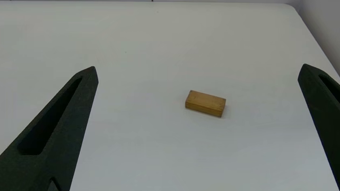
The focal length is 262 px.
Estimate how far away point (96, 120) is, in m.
0.37
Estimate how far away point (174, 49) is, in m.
0.51
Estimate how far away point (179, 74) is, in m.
0.45
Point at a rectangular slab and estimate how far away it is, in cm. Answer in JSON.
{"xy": [205, 103], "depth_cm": 37.1}
